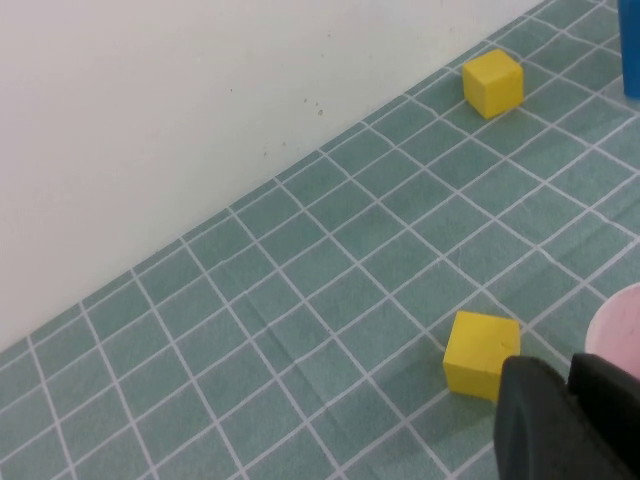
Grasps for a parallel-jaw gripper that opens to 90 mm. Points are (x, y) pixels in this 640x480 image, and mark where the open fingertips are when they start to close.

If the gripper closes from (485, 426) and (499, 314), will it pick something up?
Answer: Yes

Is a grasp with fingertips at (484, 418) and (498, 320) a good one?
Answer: Yes

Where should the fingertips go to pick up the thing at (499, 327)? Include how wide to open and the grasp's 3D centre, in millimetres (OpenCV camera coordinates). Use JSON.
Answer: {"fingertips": [[437, 356], [537, 376]], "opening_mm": 58, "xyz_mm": [96, 71, 360]}

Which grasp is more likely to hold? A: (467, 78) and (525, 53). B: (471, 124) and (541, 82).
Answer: B

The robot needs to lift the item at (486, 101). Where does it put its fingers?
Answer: [[458, 106], [524, 77]]

